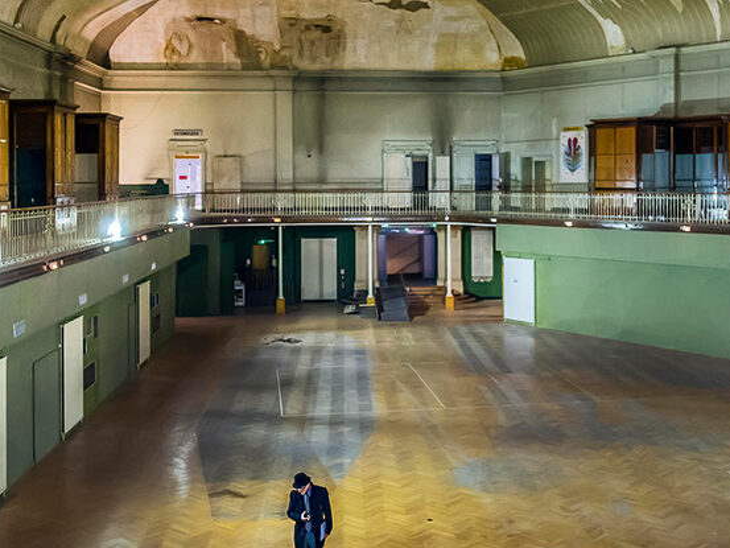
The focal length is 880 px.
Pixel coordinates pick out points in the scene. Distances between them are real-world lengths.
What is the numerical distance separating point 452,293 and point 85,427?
57.0ft

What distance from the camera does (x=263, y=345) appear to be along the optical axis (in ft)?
81.8

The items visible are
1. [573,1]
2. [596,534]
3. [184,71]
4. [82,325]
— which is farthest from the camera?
[184,71]

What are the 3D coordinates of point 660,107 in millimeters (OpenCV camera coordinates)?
(8726, -4909, 25683)

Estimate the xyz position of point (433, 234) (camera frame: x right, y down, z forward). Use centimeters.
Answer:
(286, -165, 3659)

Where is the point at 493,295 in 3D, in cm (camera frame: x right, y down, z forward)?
(479, 79, 3285)

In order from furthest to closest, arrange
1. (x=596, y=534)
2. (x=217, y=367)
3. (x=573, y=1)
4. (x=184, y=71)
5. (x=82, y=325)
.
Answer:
1. (x=184, y=71)
2. (x=573, y=1)
3. (x=217, y=367)
4. (x=82, y=325)
5. (x=596, y=534)

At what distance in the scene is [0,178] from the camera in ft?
54.9

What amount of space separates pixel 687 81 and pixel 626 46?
245cm

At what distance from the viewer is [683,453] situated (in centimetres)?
1428

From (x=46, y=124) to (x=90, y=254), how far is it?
4765 mm

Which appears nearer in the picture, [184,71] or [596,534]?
[596,534]

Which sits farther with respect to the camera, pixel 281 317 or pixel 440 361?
pixel 281 317

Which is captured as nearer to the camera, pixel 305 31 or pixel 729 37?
pixel 729 37

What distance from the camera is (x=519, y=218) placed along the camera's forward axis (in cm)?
2732

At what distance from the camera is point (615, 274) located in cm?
2516

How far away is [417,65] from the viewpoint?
31943 mm

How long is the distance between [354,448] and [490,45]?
2028cm

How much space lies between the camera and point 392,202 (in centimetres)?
3166

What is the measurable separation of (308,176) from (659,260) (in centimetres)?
1407

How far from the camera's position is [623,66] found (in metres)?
26.8

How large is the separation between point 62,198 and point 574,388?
12.0 metres

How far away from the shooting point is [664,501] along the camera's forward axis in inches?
478
